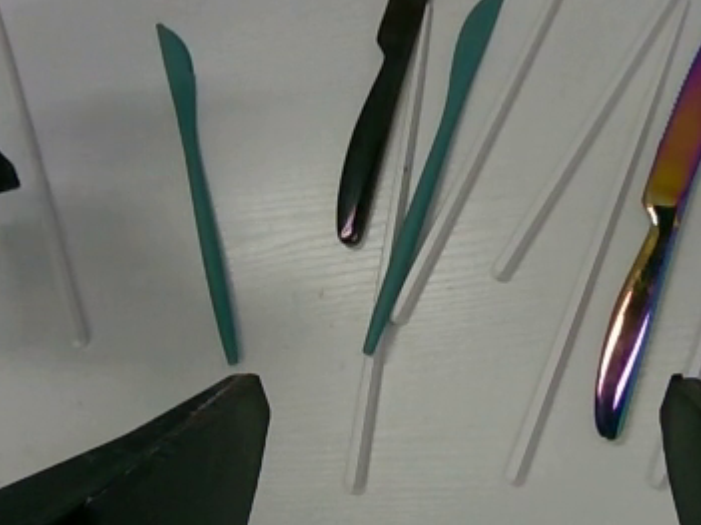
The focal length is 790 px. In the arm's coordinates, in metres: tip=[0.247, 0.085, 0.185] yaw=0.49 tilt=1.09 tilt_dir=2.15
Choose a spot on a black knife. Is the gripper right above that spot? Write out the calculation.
Black knife: at (406, 48)
Where the gripper would land: (543, 434)
Gap right in the picture ~ -0.061 m
Gap up in the picture ~ 0.181 m
Picture right, in the arm's axes = (cos(yaw), sin(yaw)) = (cos(0.49), sin(0.49)) = (0.882, 0.471)
Picture up, in the arm's axes = (-sin(yaw), cos(yaw)) = (-0.471, 0.882)
Move = gap right * picture right + gap up * picture up = -0.061 * (0.882, 0.471) + 0.181 * (-0.471, 0.882) = (-0.139, 0.131) m
Goal = tip + move = (0.247, 0.085) + (-0.139, 0.131) = (0.108, 0.216) m
Length of the move = sqrt((-0.139)**2 + 0.131**2) = 0.191 m
Lined up (within 0.02 m)? 0.191 >= 0.02, so no
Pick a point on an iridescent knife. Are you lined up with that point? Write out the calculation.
Iridescent knife: at (676, 208)
Where the gripper would land: (543, 434)
Gap right in the picture ~ 0.059 m
Gap up in the picture ~ 0.093 m
Picture right, in the arm's axes = (cos(yaw), sin(yaw)) = (cos(0.49), sin(0.49)) = (0.882, 0.471)
Picture up, in the arm's axes = (-sin(yaw), cos(yaw)) = (-0.471, 0.882)
Move = gap right * picture right + gap up * picture up = 0.059 * (0.882, 0.471) + 0.093 * (-0.471, 0.882) = (0.008, 0.110) m
Goal = tip + move = (0.247, 0.085) + (0.008, 0.110) = (0.255, 0.195) m
Length of the move = sqrt(0.008**2 + 0.110**2) = 0.110 m
Lined up (within 0.02 m)? 0.110 >= 0.02, so no
